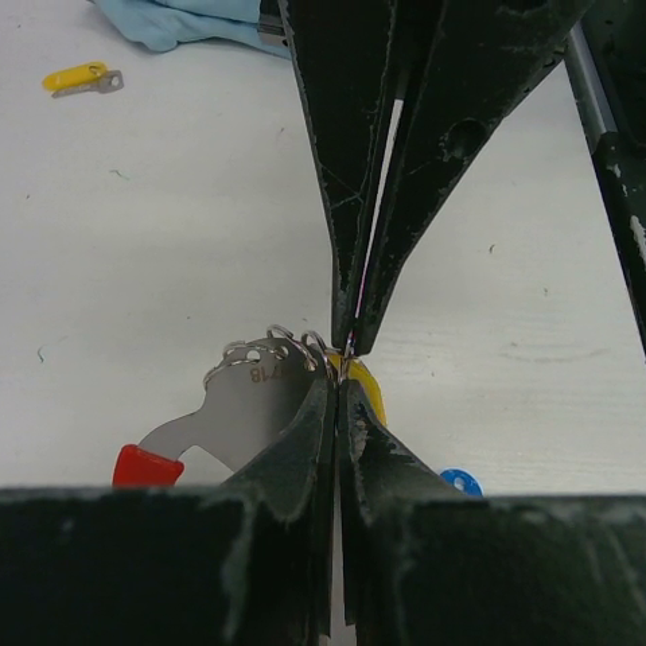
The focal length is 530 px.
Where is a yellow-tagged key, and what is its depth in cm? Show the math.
Position in the image: (78, 74)
Edge pixels: (43, 84), (107, 68)
Apparent size = sqrt((107 - 43)**2 + (84 - 68)**2) = 66 px
True size ~ 5.0 cm
Distance = focal length * true size / apparent size = 530 * 5.0 / 66 = 40.2 cm
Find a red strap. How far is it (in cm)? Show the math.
Position in the image: (139, 467)
Edge pixels: (116, 465), (183, 465)
Apparent size = 183 - 116 = 67 px
True size ~ 1.9 cm
Distance = focal length * true size / apparent size = 530 * 1.9 / 67 = 15.0 cm
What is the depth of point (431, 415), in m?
0.244
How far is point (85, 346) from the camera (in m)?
0.269
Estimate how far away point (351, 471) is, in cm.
8.4
